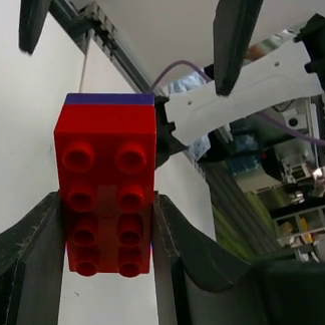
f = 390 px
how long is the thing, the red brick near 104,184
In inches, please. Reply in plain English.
Taking its longest dimension, the red brick near 104,184 measures about 2.7 inches.
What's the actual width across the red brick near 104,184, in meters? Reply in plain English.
The true width of the red brick near 104,184 is 0.031 meters.
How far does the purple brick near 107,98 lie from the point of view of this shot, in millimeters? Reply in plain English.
From the viewpoint of this photo, the purple brick near 107,98 is 140 millimeters away.
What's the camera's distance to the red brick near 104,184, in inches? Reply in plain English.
The red brick near 104,184 sits 5.1 inches from the camera.
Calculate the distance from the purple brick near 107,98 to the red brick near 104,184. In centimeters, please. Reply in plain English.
Taking depth into account, the purple brick near 107,98 and the red brick near 104,184 are 3.1 centimeters apart.
